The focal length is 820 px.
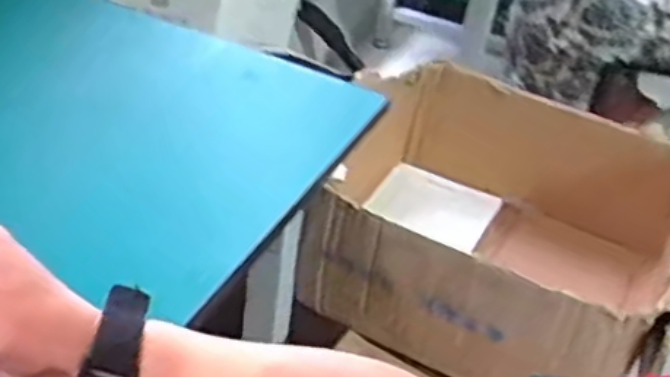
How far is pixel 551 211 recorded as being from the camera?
1014 millimetres

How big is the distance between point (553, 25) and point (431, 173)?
2.119 ft

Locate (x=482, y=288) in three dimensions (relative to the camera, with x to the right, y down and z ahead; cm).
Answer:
(13.1, 8.9, 73.4)

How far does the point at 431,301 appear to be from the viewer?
0.775 metres

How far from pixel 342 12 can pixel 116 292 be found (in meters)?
1.687

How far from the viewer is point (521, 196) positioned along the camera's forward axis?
3.349ft

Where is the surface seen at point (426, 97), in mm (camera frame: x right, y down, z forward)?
(106, -105, 950)

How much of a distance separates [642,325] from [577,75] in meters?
1.050

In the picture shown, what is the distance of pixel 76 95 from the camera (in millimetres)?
923

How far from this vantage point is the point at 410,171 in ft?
3.493

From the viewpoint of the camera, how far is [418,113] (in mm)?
957

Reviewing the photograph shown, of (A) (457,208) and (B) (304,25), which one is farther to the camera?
(B) (304,25)

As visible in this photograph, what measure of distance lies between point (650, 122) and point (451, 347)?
1.295m

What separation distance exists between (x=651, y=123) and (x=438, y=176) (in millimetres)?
1040

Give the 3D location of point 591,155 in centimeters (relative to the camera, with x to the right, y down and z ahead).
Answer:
(29.2, -3.7, 94.5)

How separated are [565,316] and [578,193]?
30.4 centimetres

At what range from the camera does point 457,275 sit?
733mm

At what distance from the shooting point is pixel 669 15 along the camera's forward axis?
1.473 meters

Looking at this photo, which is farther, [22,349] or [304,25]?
[304,25]

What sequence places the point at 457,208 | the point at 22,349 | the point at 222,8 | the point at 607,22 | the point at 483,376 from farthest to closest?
1. the point at 607,22
2. the point at 222,8
3. the point at 457,208
4. the point at 483,376
5. the point at 22,349

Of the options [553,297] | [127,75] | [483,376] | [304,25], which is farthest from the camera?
[304,25]

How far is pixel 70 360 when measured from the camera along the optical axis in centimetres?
39.0

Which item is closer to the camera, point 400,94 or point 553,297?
point 553,297
